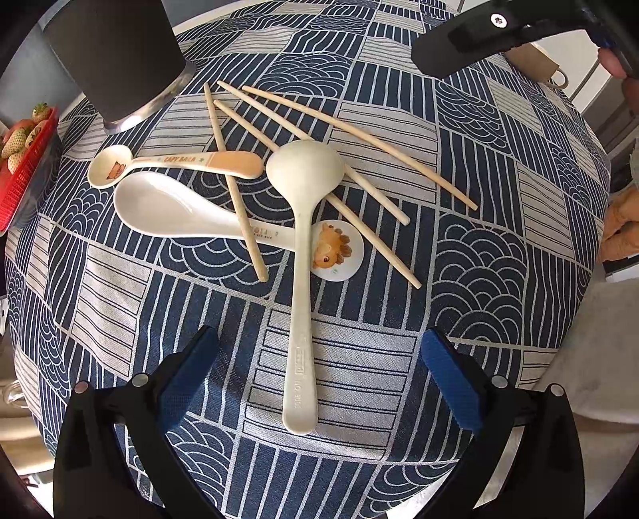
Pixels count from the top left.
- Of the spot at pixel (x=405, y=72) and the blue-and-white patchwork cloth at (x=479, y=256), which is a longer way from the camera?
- The spot at pixel (x=405, y=72)
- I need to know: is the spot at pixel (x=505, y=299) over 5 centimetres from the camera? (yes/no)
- Yes
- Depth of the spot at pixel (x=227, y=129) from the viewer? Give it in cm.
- 14.5 centimetres
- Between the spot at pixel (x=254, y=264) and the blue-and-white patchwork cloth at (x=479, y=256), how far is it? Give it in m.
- 0.125 metres
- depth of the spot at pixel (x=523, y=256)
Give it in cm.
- 12.1 centimetres
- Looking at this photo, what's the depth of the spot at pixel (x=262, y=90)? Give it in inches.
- 5.9 inches
